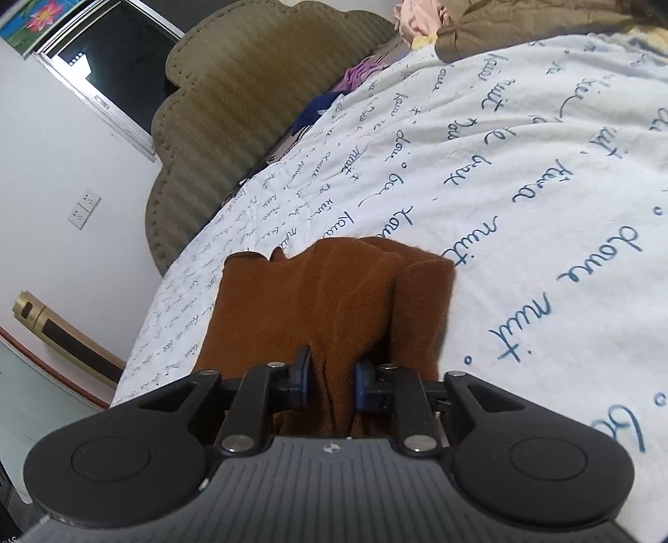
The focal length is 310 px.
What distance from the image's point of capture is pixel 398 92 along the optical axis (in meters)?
0.369

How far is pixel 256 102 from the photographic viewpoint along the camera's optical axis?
1.282 meters

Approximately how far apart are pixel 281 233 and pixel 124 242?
1.106 m

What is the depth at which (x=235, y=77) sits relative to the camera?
1.201 metres

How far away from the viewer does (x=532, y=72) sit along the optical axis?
0.589ft

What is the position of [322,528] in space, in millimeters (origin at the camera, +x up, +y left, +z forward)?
(-37, 1, 36)

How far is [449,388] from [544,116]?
0.204 m

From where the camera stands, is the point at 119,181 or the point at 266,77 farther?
the point at 266,77

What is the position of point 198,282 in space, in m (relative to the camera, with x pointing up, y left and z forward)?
(-0.003, 0.251, 0.555)

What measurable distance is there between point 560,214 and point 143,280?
143.9 cm

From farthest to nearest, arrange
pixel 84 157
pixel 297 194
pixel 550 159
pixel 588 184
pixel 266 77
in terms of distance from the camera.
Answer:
pixel 266 77 → pixel 84 157 → pixel 297 194 → pixel 550 159 → pixel 588 184

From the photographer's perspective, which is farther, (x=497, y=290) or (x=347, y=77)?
(x=347, y=77)

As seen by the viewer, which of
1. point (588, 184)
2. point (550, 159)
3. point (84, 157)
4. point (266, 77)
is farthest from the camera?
point (266, 77)

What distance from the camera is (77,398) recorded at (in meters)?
1.032

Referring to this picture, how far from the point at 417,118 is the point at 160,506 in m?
0.349

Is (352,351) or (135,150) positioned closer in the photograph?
(352,351)

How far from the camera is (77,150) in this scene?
94.7 cm

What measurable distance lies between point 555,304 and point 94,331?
155.7 cm

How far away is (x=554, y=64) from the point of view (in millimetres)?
164

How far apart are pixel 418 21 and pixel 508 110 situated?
70.8 centimetres

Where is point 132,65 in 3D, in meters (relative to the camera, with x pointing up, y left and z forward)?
(1.090, 1.006, 1.051)

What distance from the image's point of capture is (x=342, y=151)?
16.67 inches

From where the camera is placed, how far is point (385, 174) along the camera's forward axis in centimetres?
29.0
